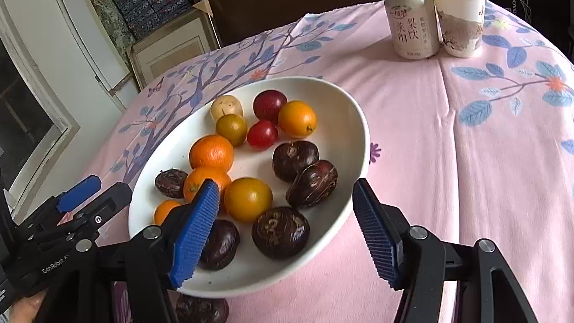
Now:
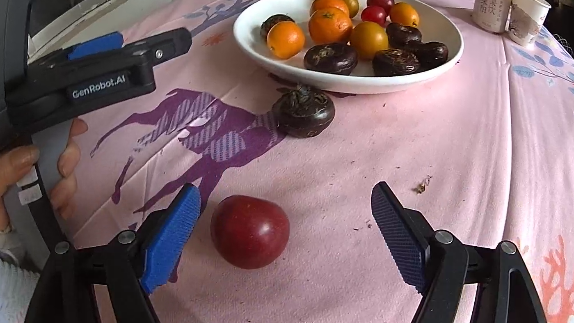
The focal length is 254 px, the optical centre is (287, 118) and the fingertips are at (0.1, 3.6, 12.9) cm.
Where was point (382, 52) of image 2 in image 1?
[260, 221]
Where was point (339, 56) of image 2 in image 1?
[212, 247]
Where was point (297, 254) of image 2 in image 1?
out of view
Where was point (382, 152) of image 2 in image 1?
out of view
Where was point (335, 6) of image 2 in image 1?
[208, 156]
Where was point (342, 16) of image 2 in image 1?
[211, 175]
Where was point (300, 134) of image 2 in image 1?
out of view
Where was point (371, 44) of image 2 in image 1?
[246, 209]
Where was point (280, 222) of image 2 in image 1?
out of view
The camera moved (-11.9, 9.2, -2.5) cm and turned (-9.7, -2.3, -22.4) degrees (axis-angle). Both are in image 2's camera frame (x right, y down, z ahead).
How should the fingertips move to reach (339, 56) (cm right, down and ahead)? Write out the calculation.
In image 1: (212, 247)
Lens distortion: too large to triangulate
Depth by eye ≈ 20.5 cm
Right of the camera ≈ 4.4 cm
Down from the camera ≈ -5.3 cm
From the fingertips = (right, down, depth) - fingertips = (4.4, -5.3, 20.5) - (0.1, 3.6, 12.9) = (4.3, -8.9, 7.6) cm
Would closing now pinch that exact spot? no
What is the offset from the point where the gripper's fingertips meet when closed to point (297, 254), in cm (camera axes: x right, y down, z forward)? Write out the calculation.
In image 1: out of view, so can't triangulate
Depth by eye ≈ 12.7 cm
Right of the camera ≈ 0.6 cm
Down from the camera ≈ 7.5 cm
From the fingertips = (right, down, depth) - fingertips = (0.6, 7.5, 12.7) - (0.1, 3.6, 12.9) = (0.5, 3.9, -0.2) cm
Would closing now pinch that exact spot? no
